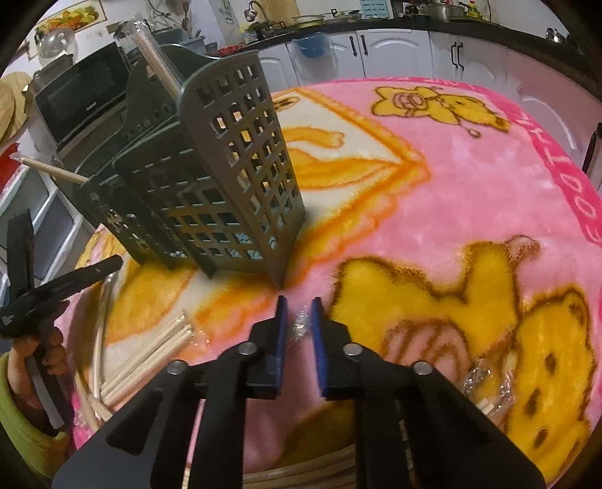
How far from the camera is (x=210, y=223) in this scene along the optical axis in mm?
116

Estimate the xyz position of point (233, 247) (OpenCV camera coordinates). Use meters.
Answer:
(-0.037, 0.000, 0.127)

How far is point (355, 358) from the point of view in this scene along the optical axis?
0.246 ft

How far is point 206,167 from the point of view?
0.078 metres

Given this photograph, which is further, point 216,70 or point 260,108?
point 260,108

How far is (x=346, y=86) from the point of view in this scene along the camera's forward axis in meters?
0.363

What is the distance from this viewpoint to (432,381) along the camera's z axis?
0.188 feet

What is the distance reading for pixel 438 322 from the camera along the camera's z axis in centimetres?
10.0

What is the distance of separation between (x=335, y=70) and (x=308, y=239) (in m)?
1.362

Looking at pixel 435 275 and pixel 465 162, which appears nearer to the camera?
pixel 435 275

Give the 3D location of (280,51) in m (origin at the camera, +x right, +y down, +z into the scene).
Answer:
(-0.108, -1.153, 0.994)

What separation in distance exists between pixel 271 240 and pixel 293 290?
0.107ft

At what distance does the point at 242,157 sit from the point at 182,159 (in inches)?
1.09

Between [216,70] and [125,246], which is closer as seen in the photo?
[216,70]

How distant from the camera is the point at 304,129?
26.8 cm

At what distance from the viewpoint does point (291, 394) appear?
0.100 m

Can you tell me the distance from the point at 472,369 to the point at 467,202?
0.390 feet

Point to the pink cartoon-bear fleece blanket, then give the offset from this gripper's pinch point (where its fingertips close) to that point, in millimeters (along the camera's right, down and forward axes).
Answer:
[432, 210], offset (94, -63, 14)
